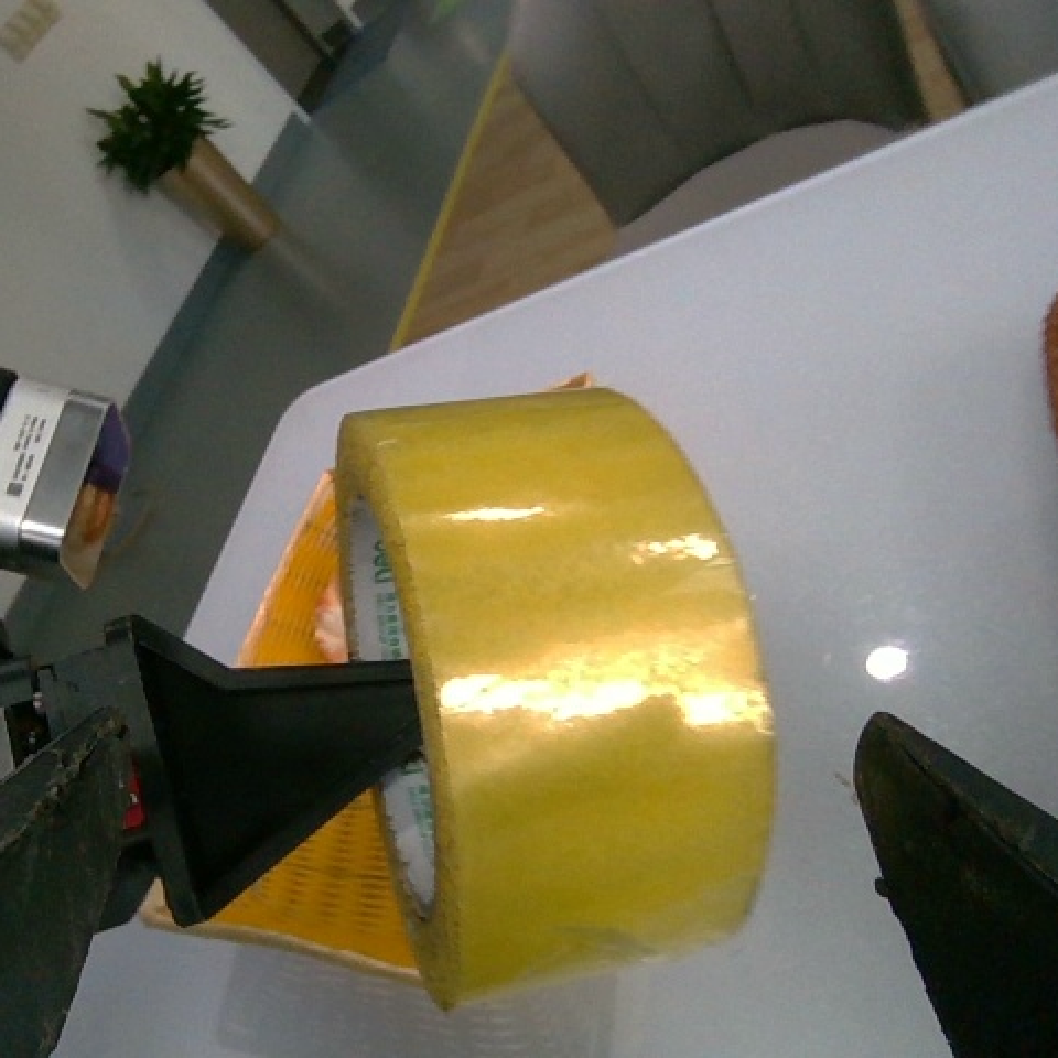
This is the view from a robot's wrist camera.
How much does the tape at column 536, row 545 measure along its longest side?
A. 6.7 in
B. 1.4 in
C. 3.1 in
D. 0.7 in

C

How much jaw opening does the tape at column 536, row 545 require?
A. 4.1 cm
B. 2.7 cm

A

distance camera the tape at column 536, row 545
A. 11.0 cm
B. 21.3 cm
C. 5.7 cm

A

